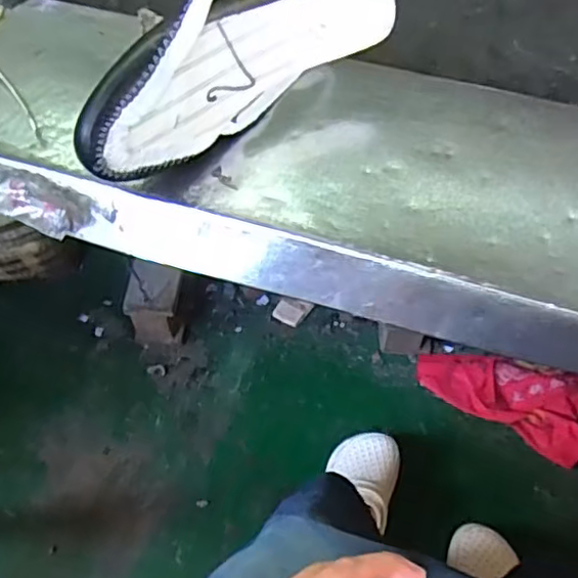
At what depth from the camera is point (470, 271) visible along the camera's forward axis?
45.5cm

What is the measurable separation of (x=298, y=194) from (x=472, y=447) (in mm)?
778

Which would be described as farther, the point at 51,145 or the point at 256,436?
the point at 256,436

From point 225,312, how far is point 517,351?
34.67 inches

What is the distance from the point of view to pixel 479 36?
687 mm

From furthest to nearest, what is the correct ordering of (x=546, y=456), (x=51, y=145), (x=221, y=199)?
(x=546, y=456), (x=51, y=145), (x=221, y=199)

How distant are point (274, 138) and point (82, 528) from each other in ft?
2.58

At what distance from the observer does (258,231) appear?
19.19 inches

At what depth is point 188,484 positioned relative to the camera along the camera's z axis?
1.08 meters

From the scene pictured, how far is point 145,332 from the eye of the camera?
1.20 metres

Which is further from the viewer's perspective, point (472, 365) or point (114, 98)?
point (472, 365)

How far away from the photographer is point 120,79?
0.45 meters

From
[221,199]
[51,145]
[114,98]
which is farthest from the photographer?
[51,145]

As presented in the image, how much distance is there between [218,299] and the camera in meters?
1.31

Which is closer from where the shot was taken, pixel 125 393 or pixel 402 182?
pixel 402 182

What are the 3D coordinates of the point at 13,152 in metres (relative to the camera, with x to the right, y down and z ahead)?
(-0.235, -0.116, 0.546)

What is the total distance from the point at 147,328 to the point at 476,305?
83.9 cm

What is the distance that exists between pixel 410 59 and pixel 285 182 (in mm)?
242

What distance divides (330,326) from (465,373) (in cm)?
27.1

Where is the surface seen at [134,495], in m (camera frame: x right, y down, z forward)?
(-0.263, 0.352, 1.069)

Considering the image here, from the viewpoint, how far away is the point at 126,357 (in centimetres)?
122.4

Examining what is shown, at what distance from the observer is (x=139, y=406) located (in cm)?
117.1

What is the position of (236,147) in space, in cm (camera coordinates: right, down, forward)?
(-4.5, -12.0, 54.7)
